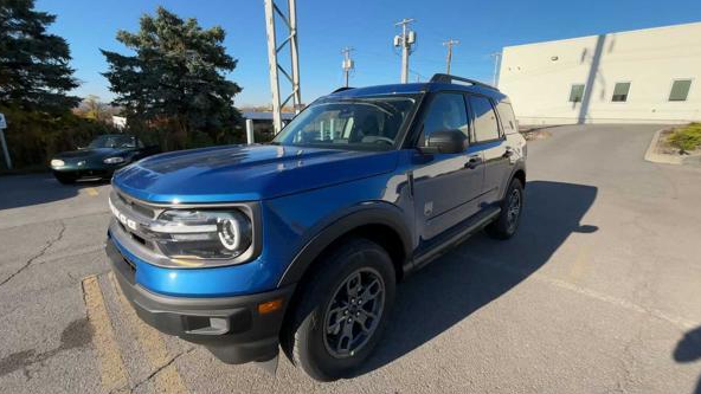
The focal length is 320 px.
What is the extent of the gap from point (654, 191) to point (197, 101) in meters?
16.5

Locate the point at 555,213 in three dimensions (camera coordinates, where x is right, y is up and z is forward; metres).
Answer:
(3.62, -0.29, 5.60)

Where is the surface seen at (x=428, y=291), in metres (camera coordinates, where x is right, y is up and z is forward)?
(0.75, -0.91, 3.07)

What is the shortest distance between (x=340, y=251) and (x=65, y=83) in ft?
54.5

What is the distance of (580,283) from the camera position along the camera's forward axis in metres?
3.27

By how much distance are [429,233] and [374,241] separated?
0.62 meters

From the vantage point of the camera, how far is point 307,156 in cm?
216

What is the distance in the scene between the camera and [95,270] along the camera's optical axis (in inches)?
133

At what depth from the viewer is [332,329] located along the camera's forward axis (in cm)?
201

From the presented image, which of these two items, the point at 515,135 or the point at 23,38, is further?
the point at 23,38

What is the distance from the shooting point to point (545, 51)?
29.0 metres

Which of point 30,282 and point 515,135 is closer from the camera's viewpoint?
point 30,282

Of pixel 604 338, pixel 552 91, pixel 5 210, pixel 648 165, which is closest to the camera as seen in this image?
pixel 604 338

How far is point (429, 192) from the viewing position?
2.51 meters

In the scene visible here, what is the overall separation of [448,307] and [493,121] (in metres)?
2.25

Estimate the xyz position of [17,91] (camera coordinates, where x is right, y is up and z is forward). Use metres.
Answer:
(-12.91, 4.09, 12.09)

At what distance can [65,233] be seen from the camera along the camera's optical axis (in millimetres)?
4450

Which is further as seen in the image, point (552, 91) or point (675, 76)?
point (552, 91)

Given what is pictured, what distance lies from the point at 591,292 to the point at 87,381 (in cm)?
414

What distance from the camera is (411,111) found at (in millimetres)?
2489

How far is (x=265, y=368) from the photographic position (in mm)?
1825

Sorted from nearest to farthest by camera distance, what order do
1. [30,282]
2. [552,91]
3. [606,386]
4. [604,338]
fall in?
[606,386] → [604,338] → [30,282] → [552,91]

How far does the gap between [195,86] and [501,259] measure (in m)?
15.8
